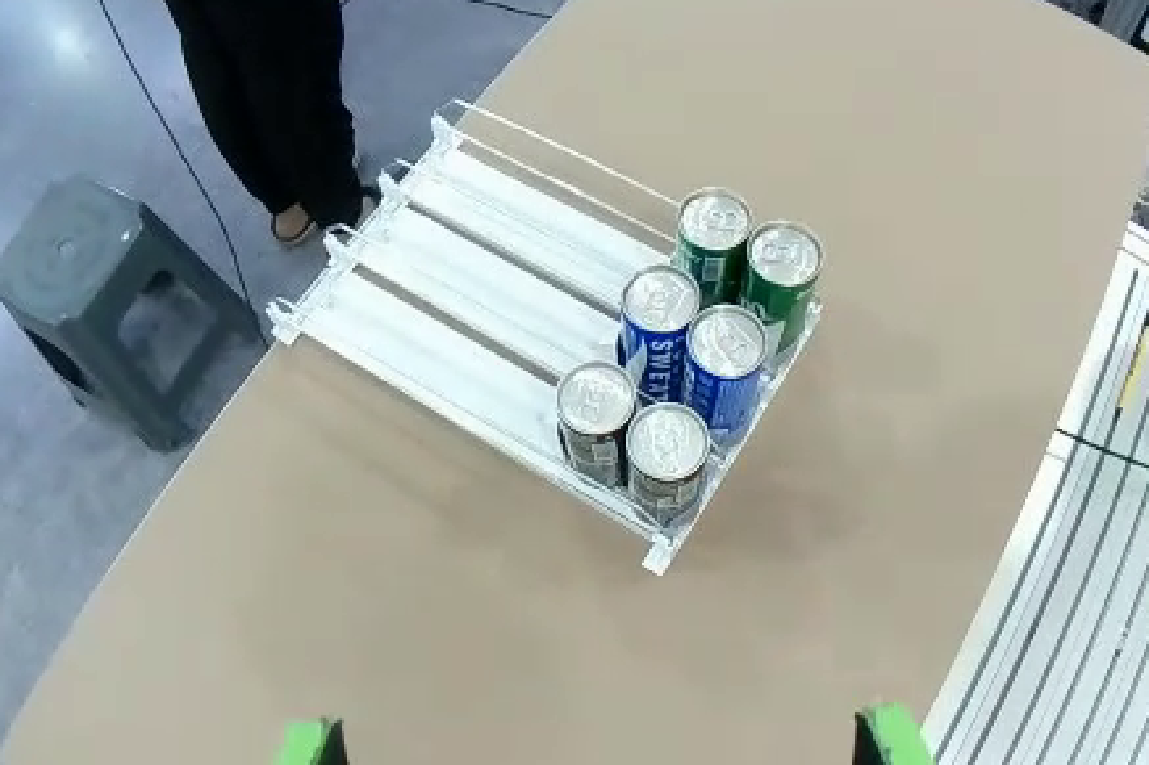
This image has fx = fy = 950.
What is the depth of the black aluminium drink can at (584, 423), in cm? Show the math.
True size: about 4.3 cm
Endpoints: (558, 423), (627, 423)
Size in the image = 627 - 558 = 69 px
Distance = focal length * true size / size in the image = 950 * 4.3 / 69 = 59.2 cm
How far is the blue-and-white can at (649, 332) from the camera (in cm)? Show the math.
True size: about 4.2 cm
Endpoints: (622, 331), (688, 335)
Size in the image = sqrt((688 - 622)^2 + (335 - 331)^2) = 66 px
Distance = focal length * true size / size in the image = 950 * 4.2 / 66 = 60.5 cm
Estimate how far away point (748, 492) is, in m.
0.705
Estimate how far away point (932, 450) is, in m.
0.713
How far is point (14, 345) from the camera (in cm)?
180.9
